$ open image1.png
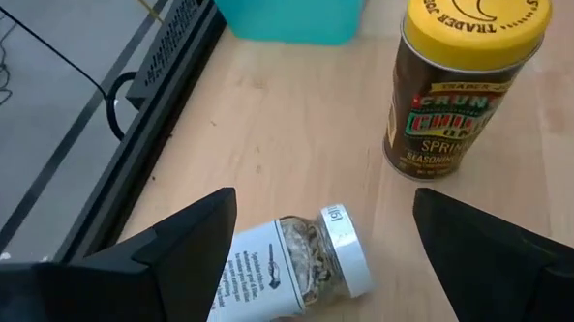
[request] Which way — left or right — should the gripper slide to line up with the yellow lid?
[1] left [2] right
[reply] [2] right
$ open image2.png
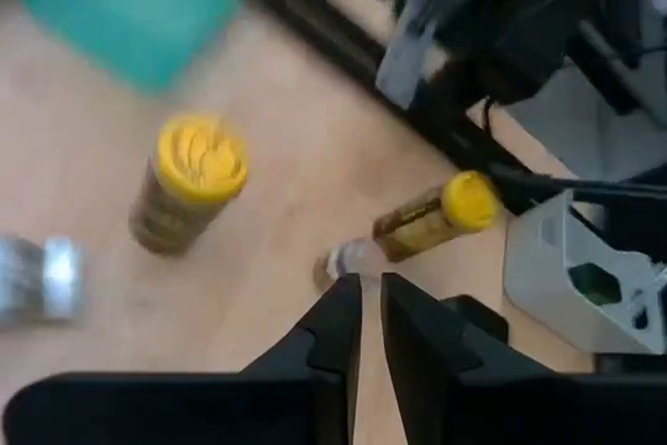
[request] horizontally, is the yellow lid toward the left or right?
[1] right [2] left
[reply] [2] left
